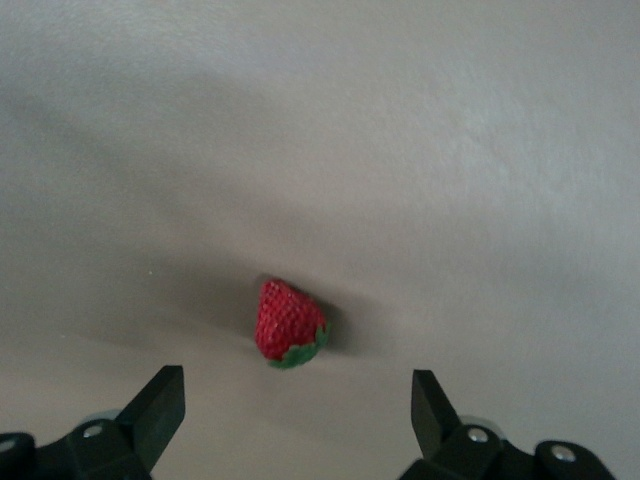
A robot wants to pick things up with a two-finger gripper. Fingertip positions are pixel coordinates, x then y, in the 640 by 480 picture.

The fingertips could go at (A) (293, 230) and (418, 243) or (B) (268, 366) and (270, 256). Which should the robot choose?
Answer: B

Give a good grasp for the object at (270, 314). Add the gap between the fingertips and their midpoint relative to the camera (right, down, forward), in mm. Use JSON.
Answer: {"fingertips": [[233, 310], [353, 319]], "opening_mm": 53, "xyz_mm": [-13, 31, 172]}

